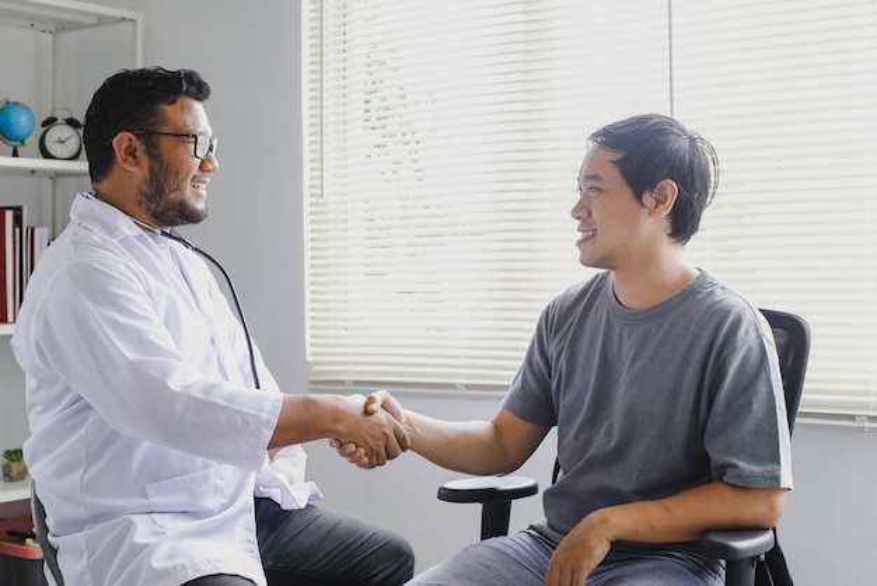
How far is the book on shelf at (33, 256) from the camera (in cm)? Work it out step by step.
Edges: (28, 226), (25, 285)
Actual span ≈ 17.8 cm
Span in the image = √((28 - 25)² + (285 - 226)²) = 59 px
Focal length ≈ 1010 px
Depth = focal length × actual span / span in the image = 1010 × 17.8 / 59 = 304.7 cm
